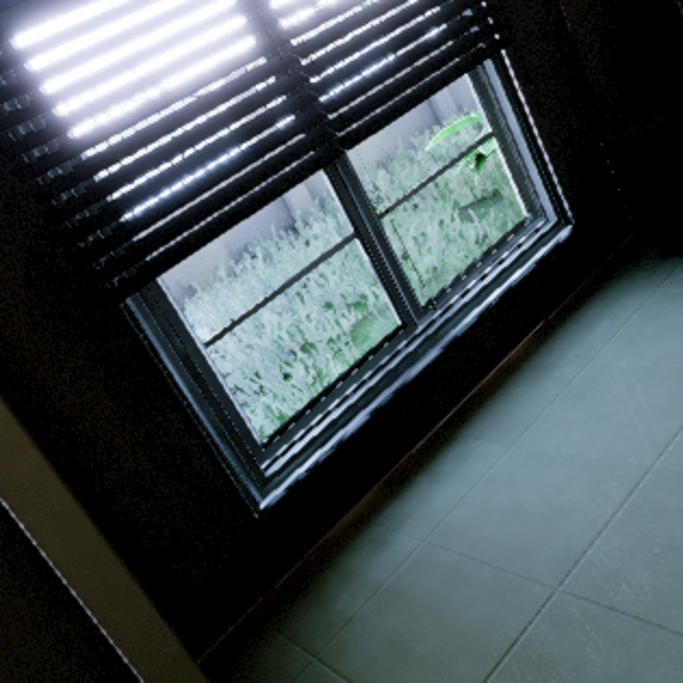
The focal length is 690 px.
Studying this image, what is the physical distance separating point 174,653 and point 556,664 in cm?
89

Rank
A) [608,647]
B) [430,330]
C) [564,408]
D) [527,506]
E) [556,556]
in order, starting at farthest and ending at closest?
[430,330] > [564,408] > [527,506] > [556,556] > [608,647]

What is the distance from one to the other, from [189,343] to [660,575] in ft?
4.81

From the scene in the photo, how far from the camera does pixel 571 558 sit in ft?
6.33

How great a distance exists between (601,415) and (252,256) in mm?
7472

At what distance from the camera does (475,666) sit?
175 centimetres

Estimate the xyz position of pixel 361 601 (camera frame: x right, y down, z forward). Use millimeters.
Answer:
(50, 799, 2140)

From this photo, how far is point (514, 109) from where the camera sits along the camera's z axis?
306cm

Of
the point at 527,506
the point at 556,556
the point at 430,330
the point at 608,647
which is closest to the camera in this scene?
the point at 608,647

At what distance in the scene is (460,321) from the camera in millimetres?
2900

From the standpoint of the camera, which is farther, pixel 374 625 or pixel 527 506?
pixel 527 506

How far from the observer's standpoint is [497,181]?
6.83 m

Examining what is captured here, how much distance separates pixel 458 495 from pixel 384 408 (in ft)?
1.49

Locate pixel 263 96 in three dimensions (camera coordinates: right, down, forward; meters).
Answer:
(-0.27, -0.82, 2.31)

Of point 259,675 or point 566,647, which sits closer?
point 566,647

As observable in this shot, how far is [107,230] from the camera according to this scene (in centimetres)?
202

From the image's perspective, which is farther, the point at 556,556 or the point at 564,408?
the point at 564,408

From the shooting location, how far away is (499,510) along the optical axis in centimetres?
223

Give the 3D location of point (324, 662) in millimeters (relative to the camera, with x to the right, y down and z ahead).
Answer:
(-58, 920, 1987)

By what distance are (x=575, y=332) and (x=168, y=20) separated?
1994 mm

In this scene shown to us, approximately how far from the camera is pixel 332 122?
2.50 m

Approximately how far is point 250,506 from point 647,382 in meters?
1.41

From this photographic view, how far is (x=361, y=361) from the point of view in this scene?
266 cm
